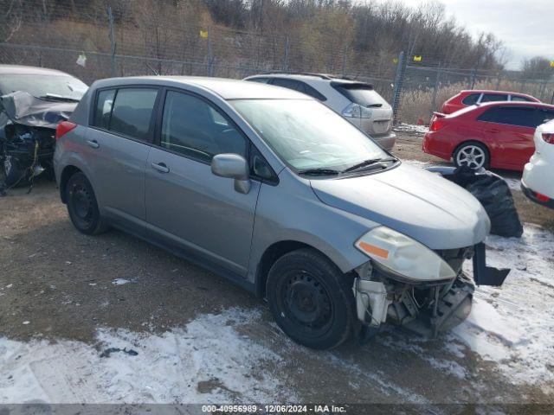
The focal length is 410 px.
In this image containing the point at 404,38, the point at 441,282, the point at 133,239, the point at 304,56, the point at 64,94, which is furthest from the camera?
the point at 404,38

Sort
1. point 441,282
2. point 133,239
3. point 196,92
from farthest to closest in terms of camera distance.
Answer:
point 133,239
point 196,92
point 441,282

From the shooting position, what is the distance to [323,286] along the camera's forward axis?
274 cm

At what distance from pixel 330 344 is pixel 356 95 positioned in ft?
20.1

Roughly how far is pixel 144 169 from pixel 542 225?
542cm

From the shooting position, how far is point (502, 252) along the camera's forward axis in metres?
4.86

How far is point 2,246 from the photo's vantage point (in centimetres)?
441

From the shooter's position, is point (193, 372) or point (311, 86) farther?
point (311, 86)

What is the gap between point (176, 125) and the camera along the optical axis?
141 inches

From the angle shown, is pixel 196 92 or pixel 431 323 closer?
pixel 431 323

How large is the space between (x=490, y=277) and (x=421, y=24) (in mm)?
47837

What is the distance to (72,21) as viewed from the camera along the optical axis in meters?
17.2

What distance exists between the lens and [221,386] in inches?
101

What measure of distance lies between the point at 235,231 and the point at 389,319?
126cm

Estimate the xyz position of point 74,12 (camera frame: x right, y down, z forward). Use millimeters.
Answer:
(-8858, -8518, 18062)

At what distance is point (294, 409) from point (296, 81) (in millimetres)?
6909

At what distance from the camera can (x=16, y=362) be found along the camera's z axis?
268 cm

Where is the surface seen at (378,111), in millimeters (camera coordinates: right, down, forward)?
(1968, -1851, 8008)

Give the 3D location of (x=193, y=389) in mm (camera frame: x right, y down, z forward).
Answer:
(-510, 1113, 2529)

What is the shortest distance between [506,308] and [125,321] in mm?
3230

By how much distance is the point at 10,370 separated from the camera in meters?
2.61

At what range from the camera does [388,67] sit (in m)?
22.5

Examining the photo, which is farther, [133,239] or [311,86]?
[311,86]
